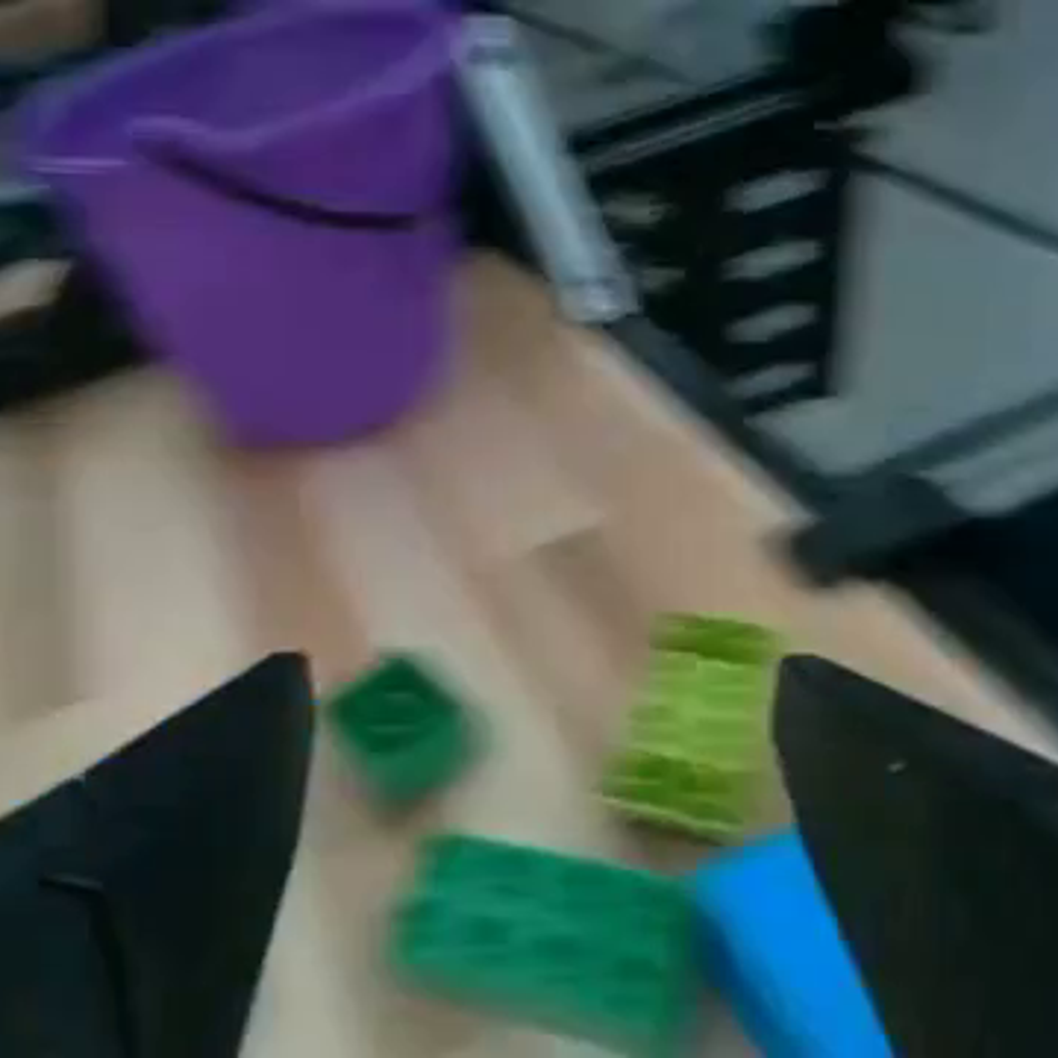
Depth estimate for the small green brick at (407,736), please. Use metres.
The depth is 0.248 m.

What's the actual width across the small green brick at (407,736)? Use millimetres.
About 32 mm, judging by the image.

